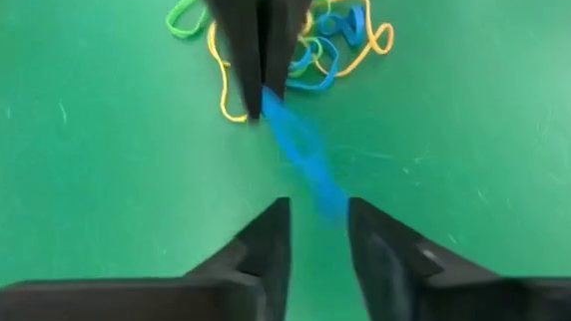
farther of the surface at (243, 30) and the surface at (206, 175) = the surface at (206, 175)
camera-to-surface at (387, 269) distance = 6.7 cm
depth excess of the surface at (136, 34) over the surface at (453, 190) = 4.6 cm
